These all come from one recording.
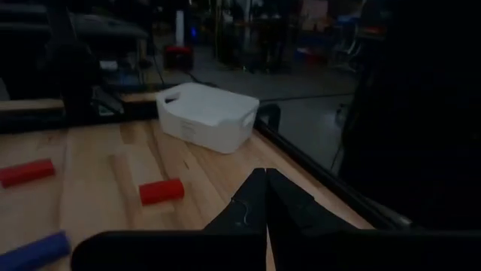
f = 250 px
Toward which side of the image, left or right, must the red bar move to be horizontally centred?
right

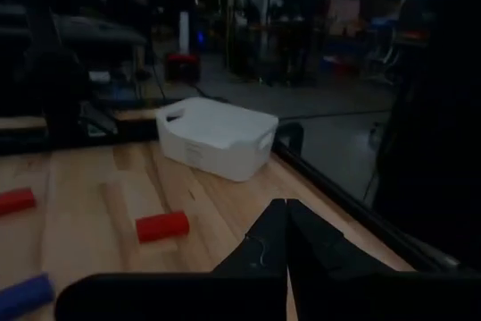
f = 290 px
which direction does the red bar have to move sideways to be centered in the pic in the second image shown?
right

